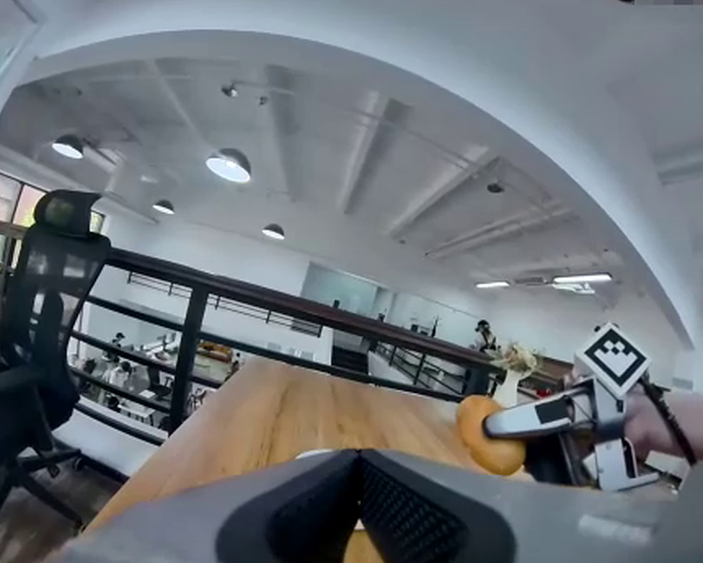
Prompt: Depth of the bun at (478, 438) from the viewer?
Response: Looks like 0.20 m.

Prompt: Which one is more in the foreground, the spot at pixel (449, 167) or the spot at pixel (198, 305)?
Response: the spot at pixel (198, 305)

Prompt: I'd like the distance from the camera to the spot at pixel (255, 361).
Response: Approximately 0.71 m.

